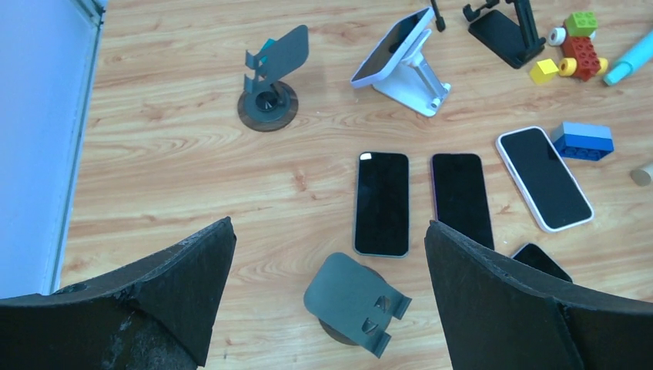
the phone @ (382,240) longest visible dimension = 14.5 cm.
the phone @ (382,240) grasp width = 7.0 cm.
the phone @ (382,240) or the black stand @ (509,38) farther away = The black stand.
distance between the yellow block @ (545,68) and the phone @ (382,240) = 37.4 cm.
